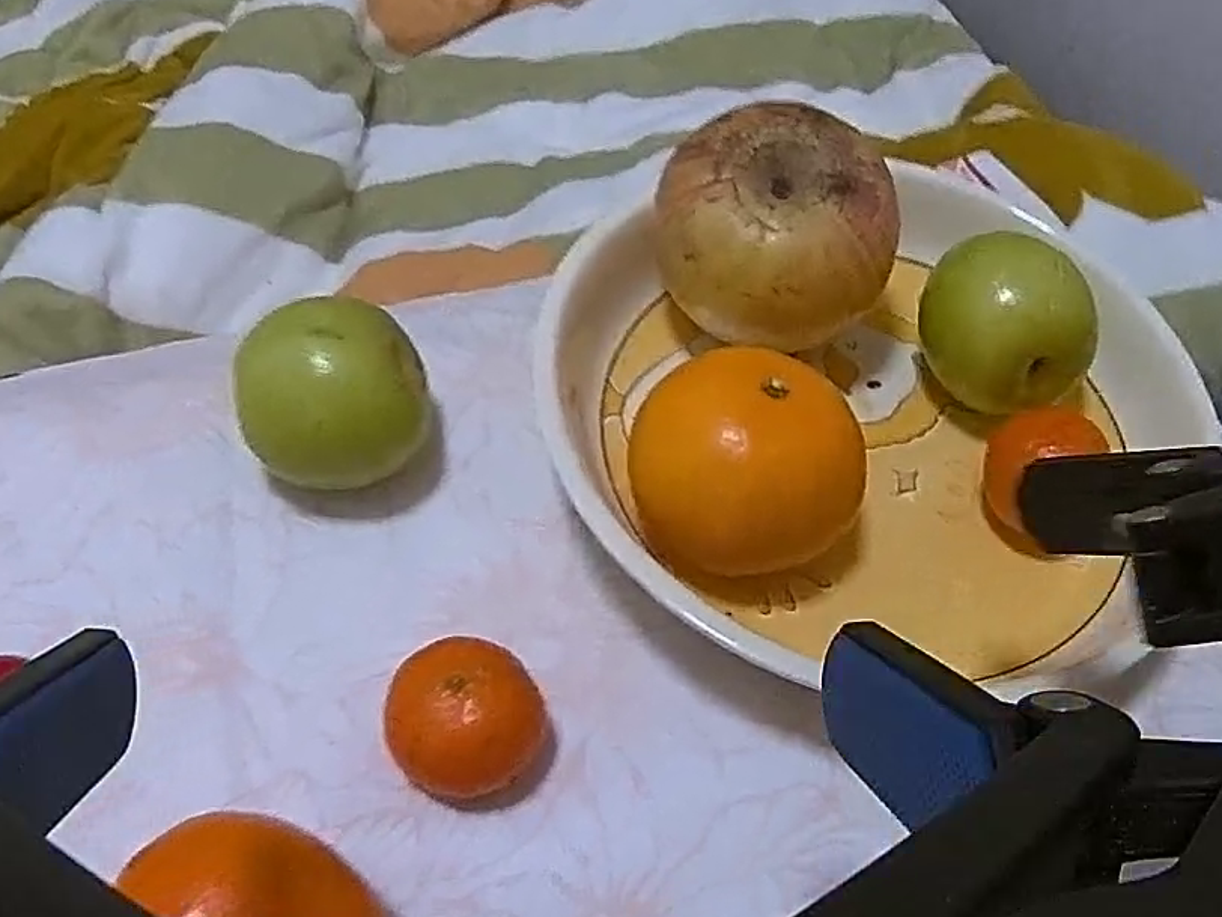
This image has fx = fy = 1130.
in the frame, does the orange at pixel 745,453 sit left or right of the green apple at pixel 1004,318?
Left.
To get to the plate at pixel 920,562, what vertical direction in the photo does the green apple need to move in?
Down.
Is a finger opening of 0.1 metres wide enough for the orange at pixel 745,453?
Yes.
